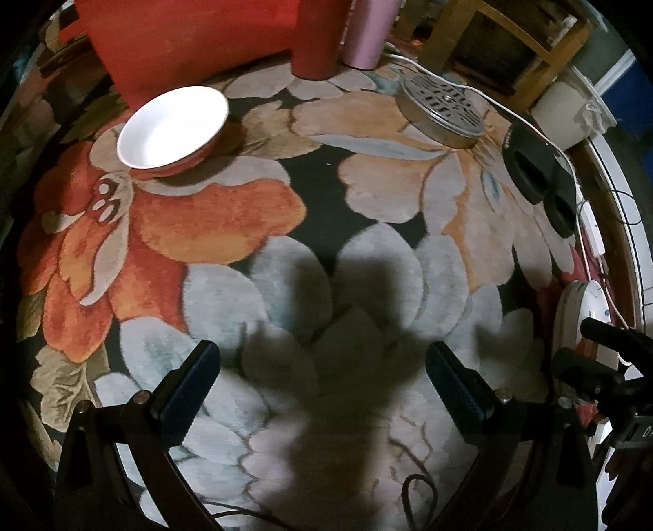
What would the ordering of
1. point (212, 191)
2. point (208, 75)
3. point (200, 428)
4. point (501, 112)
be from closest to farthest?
point (200, 428) → point (212, 191) → point (208, 75) → point (501, 112)

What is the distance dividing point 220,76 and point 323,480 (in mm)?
477

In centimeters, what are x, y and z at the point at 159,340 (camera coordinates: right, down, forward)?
(-13.2, 5.4, 16.4)

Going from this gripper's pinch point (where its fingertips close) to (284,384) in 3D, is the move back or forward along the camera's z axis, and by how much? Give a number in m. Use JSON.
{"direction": "forward", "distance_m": 0.044}

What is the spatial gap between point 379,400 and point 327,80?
1.257ft

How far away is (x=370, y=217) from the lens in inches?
8.80

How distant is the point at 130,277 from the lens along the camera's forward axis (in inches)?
6.69

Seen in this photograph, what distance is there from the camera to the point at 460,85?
1.139 feet

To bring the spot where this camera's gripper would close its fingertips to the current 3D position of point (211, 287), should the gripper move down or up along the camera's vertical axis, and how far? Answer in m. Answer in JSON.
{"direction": "up", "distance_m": 0.023}

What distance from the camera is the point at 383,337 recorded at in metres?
0.198

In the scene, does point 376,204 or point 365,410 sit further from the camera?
point 376,204

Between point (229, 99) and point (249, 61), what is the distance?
83 mm

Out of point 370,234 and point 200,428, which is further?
point 370,234

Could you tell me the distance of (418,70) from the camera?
0.334 meters

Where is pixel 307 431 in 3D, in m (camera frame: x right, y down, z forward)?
(-0.014, 0.124, 0.168)

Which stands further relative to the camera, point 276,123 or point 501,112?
point 501,112

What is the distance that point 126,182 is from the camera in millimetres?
188

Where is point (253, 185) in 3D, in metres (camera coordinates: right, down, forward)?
(-0.065, -0.078, 0.211)

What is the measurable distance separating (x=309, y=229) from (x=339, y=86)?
0.747 ft

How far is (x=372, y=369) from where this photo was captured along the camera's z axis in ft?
0.621

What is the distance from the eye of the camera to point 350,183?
230 mm

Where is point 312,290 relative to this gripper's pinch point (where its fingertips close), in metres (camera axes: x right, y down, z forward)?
(-0.010, -0.021, 0.067)

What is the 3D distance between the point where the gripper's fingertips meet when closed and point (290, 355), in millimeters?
64

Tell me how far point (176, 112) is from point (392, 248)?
257 millimetres

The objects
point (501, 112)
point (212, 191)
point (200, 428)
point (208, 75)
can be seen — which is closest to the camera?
point (200, 428)

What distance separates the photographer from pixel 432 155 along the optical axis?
0.264 m

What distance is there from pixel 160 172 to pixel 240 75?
20.8 cm
